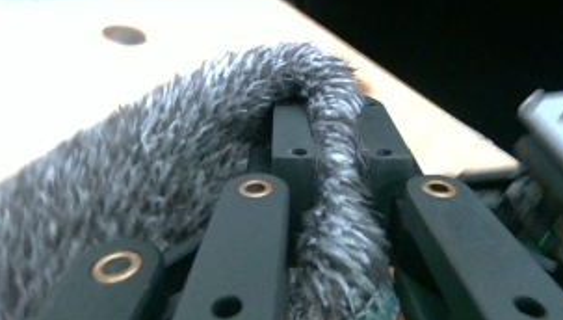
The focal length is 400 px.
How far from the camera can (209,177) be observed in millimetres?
110

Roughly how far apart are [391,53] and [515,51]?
39.1 centimetres

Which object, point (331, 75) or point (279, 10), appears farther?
point (279, 10)

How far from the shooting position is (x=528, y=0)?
0.934m

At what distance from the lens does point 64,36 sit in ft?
1.330

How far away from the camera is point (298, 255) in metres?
0.084

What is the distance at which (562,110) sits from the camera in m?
0.181

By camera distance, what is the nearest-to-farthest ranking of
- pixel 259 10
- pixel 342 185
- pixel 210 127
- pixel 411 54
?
pixel 342 185
pixel 210 127
pixel 259 10
pixel 411 54

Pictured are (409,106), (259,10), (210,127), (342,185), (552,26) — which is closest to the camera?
(342,185)

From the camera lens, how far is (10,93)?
1.101ft

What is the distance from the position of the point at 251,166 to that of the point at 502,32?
1126 millimetres

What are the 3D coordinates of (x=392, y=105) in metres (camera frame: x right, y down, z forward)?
(0.130, -0.064, 0.460)

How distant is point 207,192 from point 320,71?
0.148 ft

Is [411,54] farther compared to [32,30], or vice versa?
[411,54]

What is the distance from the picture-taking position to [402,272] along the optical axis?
0.258ft

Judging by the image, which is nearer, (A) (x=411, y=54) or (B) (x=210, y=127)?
(B) (x=210, y=127)

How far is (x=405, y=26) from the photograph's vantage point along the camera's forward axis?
122.0cm

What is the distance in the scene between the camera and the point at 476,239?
6.2cm

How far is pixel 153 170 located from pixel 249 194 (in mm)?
39

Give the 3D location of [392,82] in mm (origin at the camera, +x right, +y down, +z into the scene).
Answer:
(141, -97, 497)

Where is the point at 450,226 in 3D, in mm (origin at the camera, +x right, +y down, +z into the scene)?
(28, 11, 65)

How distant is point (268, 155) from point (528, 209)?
178 mm

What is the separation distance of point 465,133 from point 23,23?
48.5cm
